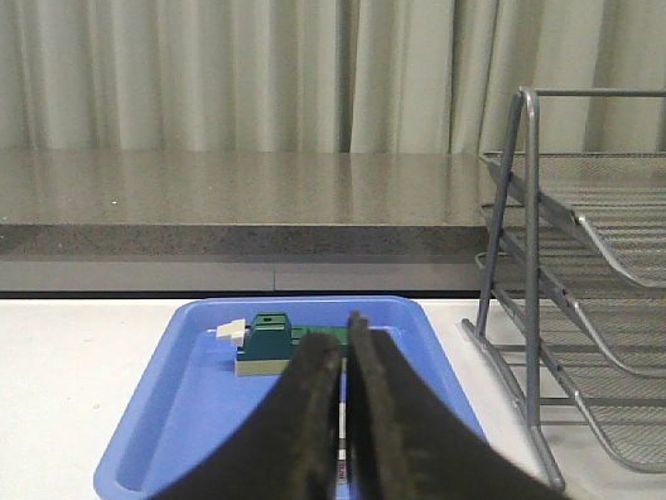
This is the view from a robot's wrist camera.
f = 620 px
Question: i need the depth for the spot at 406,282
Report lengths in metres. A rough figure will do. Leave out the unit.
Answer: 0.8

Question: is the camera less than 0.05 m away from the spot at 337,452
True or false?
Answer: False

Question: What depth does the camera see the spot at 360,144 at, in metres? A rough figure will do. Leave out the unit.
Answer: 1.3

Question: Which is the more faraway one, the spot at 459,373 or the spot at 510,89?
Answer: spot at 510,89

Question: Measure the spot at 67,1 to the spot at 459,373, straight line. Report lengths in metres. A rough figure will do. Leave out the unit.
Answer: 1.1

Question: Quick one: depth of the spot at 67,1, in metres? A rough figure will do. Leave out the unit.
Answer: 1.3

Question: How far back from the lens is the spot at 155,29, in metres? A rough figure will do. Leave out the unit.
Answer: 1.3

